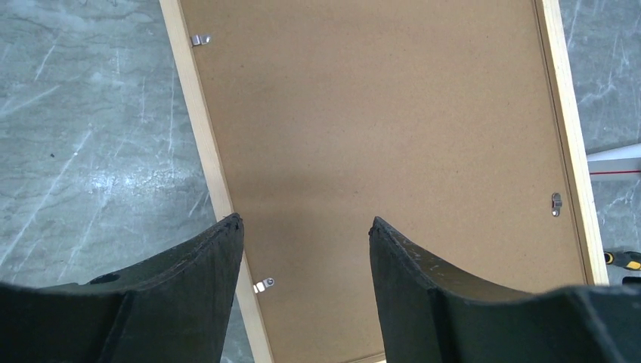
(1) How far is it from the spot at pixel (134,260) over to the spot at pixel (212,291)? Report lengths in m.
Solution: 0.204
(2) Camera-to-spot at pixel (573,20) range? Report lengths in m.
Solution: 0.510
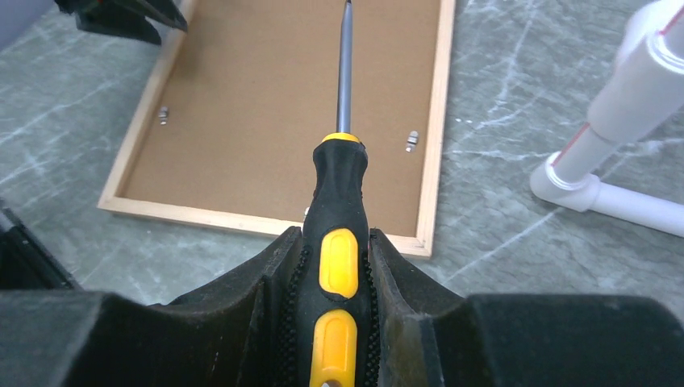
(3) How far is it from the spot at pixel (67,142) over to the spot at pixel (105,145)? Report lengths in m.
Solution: 0.053
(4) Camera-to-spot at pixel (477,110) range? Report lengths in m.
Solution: 0.358
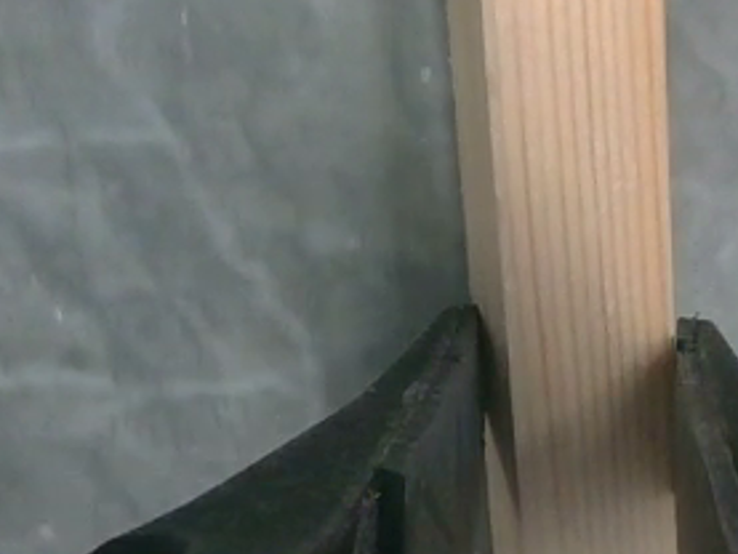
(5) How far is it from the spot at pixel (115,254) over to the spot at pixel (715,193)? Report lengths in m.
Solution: 0.077
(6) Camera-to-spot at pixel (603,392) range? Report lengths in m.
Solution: 0.143
